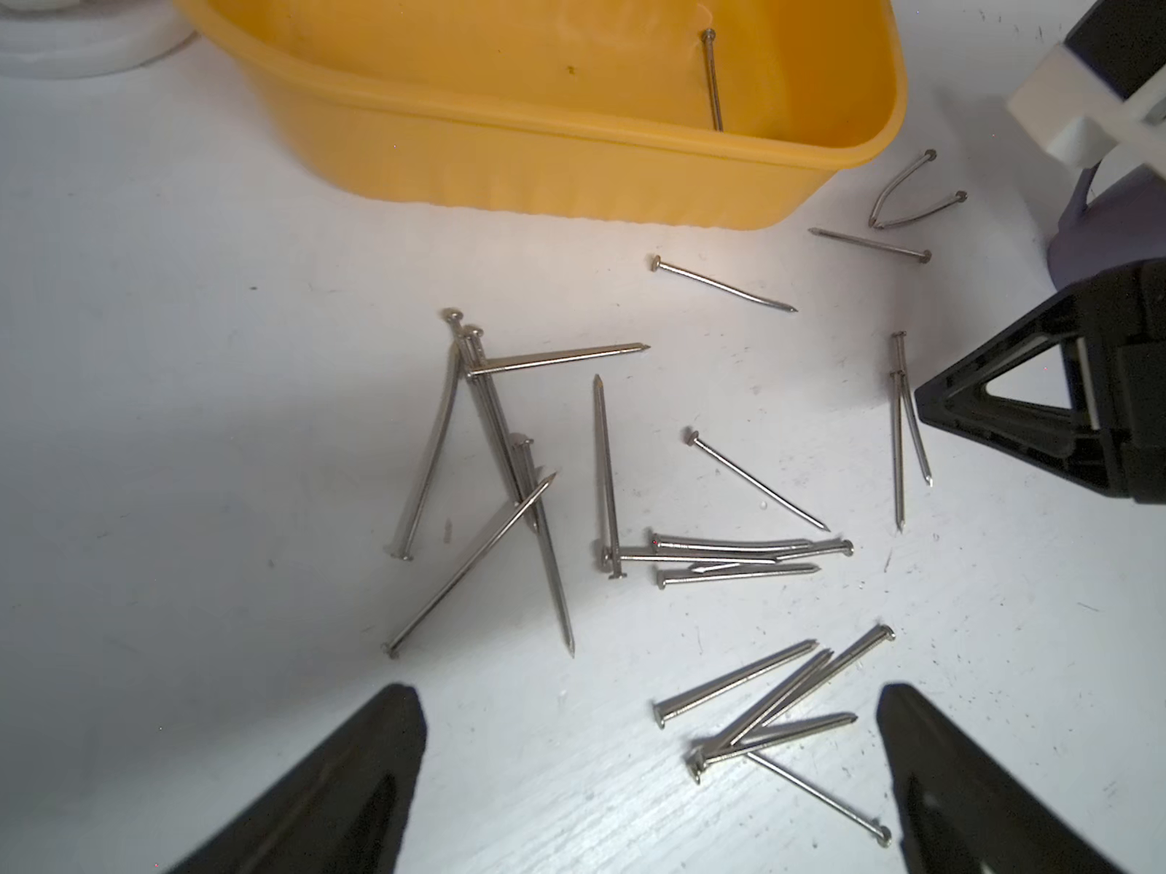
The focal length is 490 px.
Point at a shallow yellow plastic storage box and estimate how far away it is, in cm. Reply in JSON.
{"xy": [553, 74], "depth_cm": 21.8}
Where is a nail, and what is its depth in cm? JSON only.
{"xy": [655, 265], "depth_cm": 21.4}
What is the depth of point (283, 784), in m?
0.070
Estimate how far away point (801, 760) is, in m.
0.193
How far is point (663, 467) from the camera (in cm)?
20.0
